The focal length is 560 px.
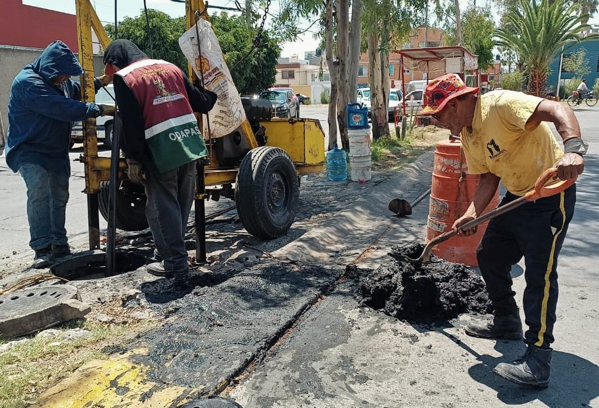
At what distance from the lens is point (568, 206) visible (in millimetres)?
3150

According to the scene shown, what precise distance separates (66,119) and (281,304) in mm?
2620

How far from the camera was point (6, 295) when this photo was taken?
4.19m

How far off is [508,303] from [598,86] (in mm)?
42757

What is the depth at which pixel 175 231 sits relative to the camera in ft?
15.4

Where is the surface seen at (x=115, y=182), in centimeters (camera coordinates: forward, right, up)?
(492, -162, 19)

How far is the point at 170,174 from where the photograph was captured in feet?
15.3

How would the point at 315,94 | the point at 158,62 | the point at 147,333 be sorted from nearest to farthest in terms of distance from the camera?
the point at 147,333
the point at 158,62
the point at 315,94

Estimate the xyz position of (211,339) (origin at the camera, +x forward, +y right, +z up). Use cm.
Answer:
(359, -57, -88)

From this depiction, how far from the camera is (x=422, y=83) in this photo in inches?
1125

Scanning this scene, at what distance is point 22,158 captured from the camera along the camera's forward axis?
5.22 meters

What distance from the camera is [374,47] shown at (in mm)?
15500

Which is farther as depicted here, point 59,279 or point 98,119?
point 98,119

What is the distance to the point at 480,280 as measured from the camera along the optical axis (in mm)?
4449

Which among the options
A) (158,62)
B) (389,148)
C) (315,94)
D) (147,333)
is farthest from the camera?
(315,94)

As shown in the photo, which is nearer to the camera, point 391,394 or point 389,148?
point 391,394

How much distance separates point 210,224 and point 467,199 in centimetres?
326

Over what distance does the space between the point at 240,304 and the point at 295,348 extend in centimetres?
71

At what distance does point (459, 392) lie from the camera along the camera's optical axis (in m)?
3.13

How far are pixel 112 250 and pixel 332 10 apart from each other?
863 centimetres

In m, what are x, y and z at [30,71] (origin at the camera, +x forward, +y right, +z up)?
(5.23, -2.52, 1.25)

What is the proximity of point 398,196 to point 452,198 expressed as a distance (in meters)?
4.05

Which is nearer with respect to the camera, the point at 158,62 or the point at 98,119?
the point at 158,62
